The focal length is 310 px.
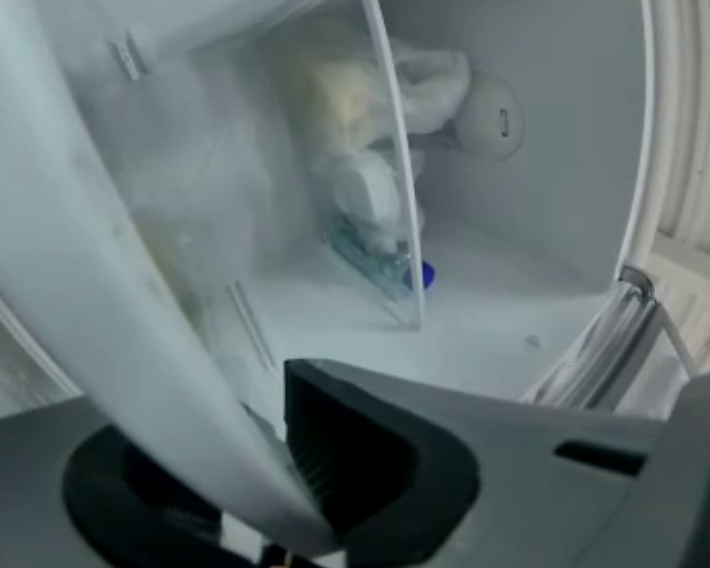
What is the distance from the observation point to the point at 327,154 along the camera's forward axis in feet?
1.337

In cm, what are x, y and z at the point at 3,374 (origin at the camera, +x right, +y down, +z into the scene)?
(-30.5, 10.7, 17.2)

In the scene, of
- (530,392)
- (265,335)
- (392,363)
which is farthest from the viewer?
(265,335)

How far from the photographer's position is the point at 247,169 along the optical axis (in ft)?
1.505

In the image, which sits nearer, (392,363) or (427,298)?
(392,363)

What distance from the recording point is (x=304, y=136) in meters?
0.443

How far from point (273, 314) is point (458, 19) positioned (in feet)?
1.632

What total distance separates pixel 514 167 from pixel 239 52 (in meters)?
0.436

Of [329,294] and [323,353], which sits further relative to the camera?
[329,294]

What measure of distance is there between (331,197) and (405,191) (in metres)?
0.250

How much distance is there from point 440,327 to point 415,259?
11.7 centimetres

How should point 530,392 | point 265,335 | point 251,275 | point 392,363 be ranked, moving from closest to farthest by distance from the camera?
point 530,392 → point 392,363 → point 265,335 → point 251,275

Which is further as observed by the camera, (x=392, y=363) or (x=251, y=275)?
(x=251, y=275)

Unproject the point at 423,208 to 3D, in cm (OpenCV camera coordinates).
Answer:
(13.8, -14.4, 60.8)

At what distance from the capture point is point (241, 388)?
37.8 centimetres

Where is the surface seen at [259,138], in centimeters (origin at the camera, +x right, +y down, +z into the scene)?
(-14.7, -23.4, 44.4)

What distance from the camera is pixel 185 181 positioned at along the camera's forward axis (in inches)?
16.22

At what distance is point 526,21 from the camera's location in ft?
0.873

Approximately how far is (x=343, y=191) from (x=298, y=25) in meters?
0.259

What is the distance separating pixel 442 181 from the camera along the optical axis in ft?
1.766

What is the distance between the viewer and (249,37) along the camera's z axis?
1.143ft

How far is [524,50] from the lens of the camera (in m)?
0.293

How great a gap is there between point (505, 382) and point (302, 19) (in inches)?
20.72
